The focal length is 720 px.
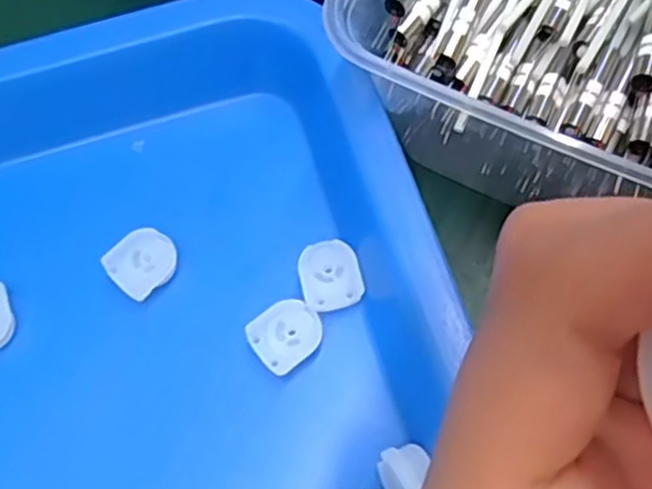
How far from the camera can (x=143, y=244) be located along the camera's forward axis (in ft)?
0.679

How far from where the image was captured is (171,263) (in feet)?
0.680

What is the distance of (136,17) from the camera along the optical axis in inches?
8.58

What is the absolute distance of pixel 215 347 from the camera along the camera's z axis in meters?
0.206

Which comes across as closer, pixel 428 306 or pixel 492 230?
pixel 428 306

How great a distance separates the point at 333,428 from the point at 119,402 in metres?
0.060

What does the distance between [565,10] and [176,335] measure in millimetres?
138

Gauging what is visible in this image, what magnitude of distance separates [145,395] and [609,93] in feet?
0.481

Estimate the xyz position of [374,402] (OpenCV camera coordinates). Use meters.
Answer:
(0.013, 0.042, 0.191)

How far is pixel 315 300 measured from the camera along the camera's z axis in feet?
0.650

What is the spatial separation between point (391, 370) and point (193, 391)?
0.055m

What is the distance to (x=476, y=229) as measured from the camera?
209mm

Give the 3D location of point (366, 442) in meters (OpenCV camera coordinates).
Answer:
(0.010, 0.051, 0.187)

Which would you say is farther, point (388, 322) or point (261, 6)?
point (261, 6)

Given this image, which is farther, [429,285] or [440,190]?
[440,190]

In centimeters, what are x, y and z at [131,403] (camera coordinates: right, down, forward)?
(-5.4, 4.4, 20.2)

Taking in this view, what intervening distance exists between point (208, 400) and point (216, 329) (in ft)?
0.066

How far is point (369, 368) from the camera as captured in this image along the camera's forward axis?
0.195m

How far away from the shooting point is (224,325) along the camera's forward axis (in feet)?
0.681

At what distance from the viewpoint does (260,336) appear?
0.637 feet
